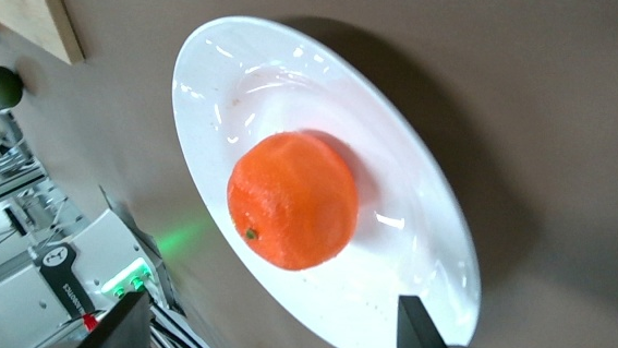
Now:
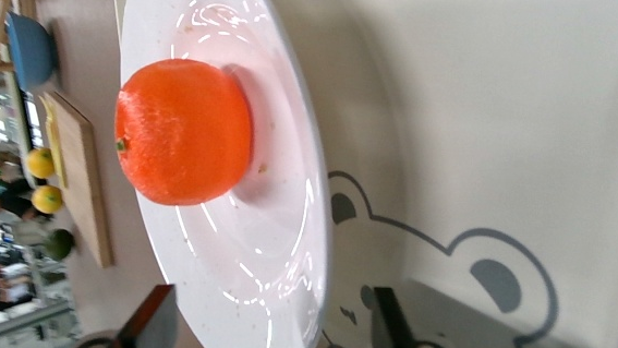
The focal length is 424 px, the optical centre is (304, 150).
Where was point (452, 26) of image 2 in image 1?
out of view
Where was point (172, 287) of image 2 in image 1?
on the gripper
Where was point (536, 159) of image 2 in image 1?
out of view
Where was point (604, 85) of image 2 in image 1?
out of view
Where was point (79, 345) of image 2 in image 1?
on the gripper
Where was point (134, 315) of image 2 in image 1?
on the gripper
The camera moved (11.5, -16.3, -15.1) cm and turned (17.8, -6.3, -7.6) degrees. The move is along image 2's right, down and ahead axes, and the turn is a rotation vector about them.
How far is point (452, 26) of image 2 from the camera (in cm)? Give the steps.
Match in image 1: out of view, so can't triangulate
Depth ≈ 12.1 cm
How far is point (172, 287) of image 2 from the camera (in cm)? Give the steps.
Match in image 1: it moves with the camera, so can't triangulate
Depth ≈ 15.0 cm
